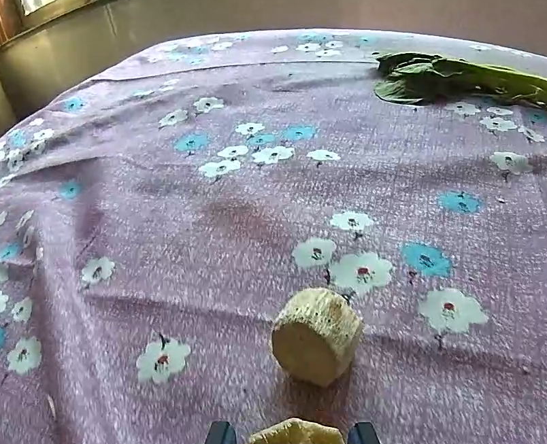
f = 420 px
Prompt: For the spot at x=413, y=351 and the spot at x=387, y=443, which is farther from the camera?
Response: The spot at x=413, y=351 is farther.

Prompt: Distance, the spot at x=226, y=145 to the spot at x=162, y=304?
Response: About 0.149 metres apart.

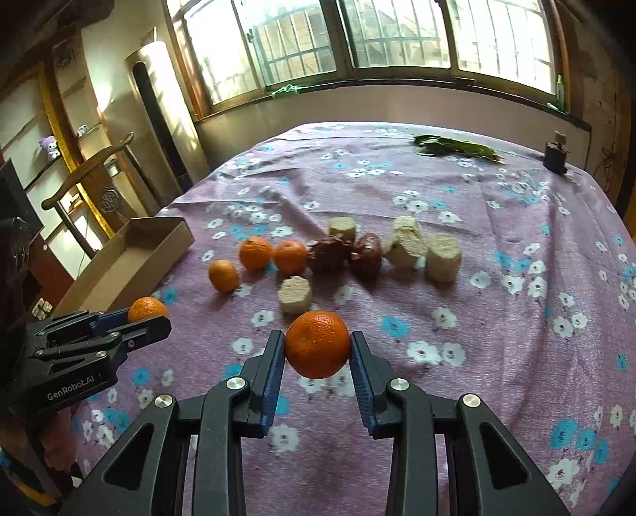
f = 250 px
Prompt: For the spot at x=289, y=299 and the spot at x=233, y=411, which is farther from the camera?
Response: The spot at x=289, y=299 is farther.

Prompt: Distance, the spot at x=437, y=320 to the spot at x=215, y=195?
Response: About 0.439 metres apart.

